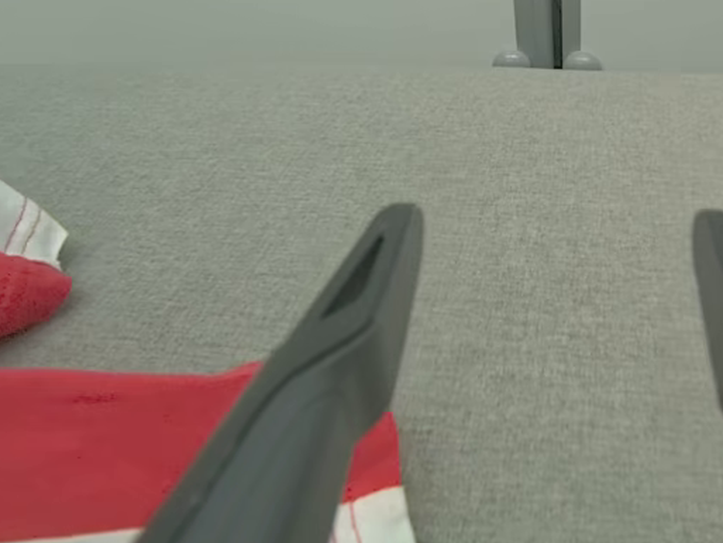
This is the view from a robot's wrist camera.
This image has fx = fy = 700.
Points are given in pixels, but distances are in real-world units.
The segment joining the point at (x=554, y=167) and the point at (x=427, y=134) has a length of 0.07 m.
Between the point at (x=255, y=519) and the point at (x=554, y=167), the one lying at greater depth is the point at (x=554, y=167).
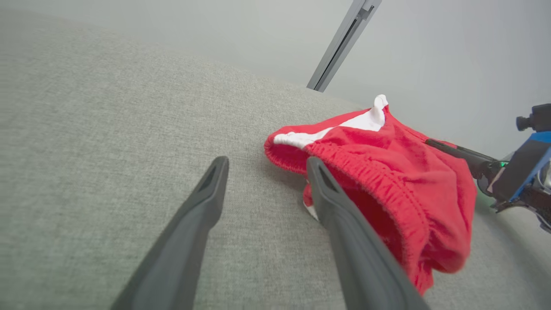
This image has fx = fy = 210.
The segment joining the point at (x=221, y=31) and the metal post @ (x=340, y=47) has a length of 0.33 m.
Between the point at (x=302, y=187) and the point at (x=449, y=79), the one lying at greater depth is the point at (x=449, y=79).
